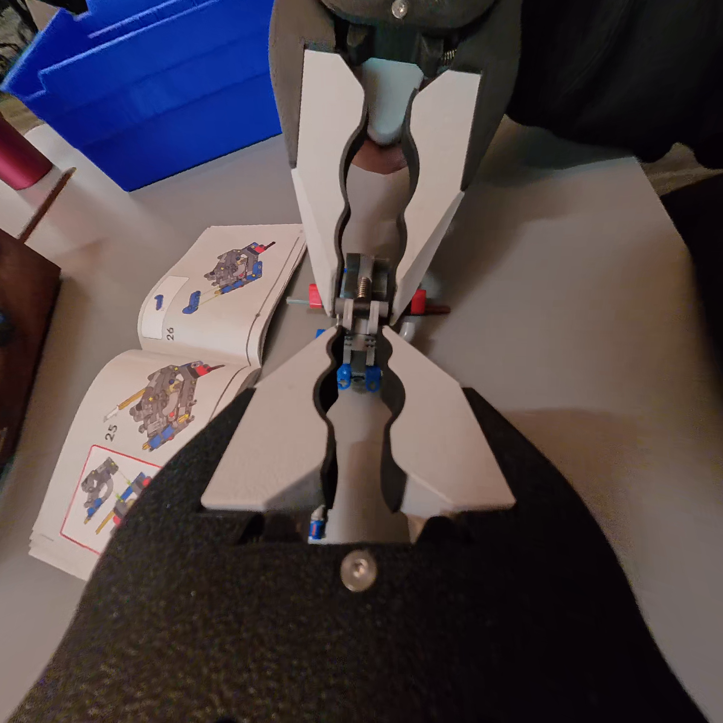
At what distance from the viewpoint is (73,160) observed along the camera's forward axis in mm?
408

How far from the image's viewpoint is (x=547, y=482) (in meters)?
0.068

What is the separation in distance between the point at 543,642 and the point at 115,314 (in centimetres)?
32.4

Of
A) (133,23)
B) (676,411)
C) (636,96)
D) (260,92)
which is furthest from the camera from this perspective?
(133,23)

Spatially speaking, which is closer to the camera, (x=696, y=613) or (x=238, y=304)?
(x=696, y=613)

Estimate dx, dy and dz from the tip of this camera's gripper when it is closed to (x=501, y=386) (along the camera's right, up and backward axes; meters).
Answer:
(0.076, -0.028, -0.012)

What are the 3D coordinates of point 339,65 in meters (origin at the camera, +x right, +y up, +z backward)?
(-0.008, 0.113, -0.116)

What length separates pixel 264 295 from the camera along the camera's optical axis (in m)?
0.216

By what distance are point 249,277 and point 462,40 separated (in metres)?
0.177

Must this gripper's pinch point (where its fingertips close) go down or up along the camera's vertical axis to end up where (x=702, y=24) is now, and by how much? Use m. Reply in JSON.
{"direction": "up", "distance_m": 0.159}

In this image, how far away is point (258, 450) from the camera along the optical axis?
7.6 cm

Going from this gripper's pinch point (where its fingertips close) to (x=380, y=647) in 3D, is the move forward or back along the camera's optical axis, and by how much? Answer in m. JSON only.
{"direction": "back", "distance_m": 0.111}

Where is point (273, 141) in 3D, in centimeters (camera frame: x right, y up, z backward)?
(-9.5, 23.6, -32.5)

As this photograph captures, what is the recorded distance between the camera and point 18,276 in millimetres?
251

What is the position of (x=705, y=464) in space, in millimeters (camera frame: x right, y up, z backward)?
(149, -45, -132)

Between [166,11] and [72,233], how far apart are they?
0.933 ft

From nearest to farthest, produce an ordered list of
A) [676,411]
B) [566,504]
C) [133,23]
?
[566,504]
[676,411]
[133,23]

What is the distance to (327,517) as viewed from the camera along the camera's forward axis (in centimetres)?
15.2

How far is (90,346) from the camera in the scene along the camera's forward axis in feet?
0.800

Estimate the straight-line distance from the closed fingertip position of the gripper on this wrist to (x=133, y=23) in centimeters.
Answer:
50.5

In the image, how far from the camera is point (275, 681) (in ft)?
0.129

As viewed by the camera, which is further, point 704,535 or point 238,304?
point 238,304

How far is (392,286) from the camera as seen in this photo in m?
0.139

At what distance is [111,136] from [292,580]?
1.363ft

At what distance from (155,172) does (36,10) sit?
312.1 cm

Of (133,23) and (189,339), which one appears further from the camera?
(133,23)

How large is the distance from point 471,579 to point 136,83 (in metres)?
0.404
